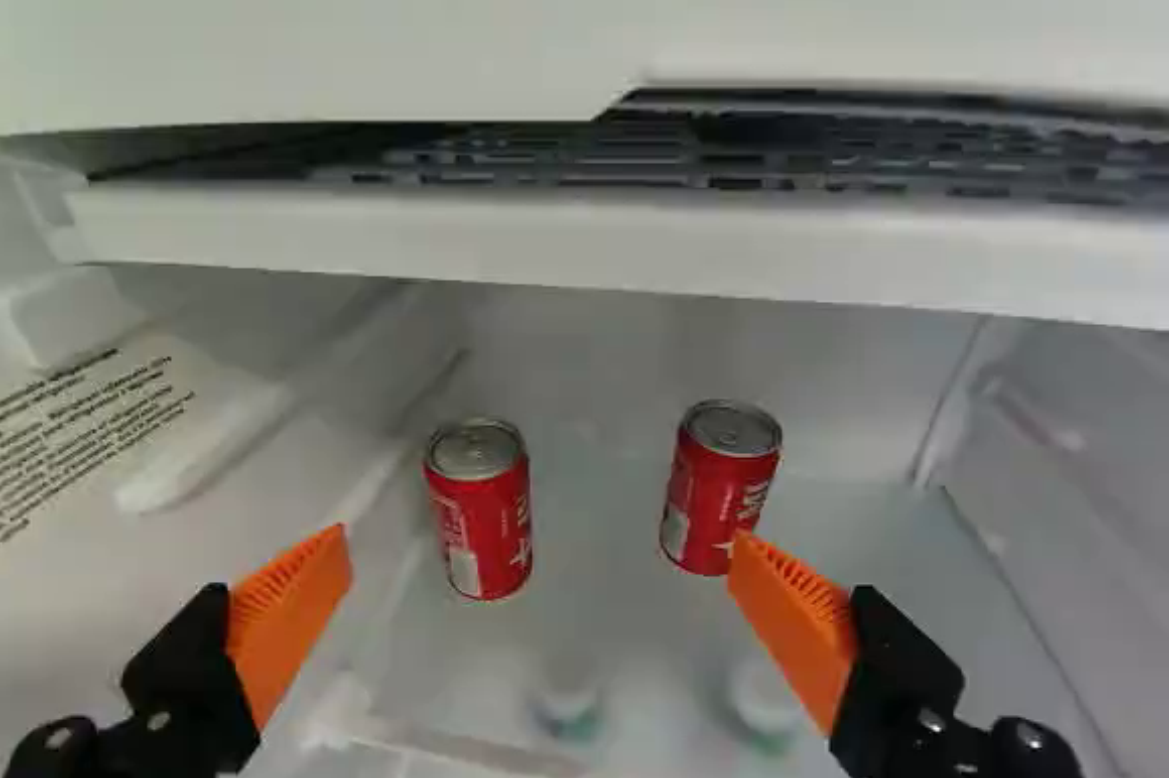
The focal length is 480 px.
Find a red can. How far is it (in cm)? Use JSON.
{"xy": [730, 442], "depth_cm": 26.6}
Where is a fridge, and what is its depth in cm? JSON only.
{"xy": [265, 206], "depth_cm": 9.8}
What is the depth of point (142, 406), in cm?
14.1
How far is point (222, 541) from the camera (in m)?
0.17
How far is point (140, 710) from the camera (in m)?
0.10
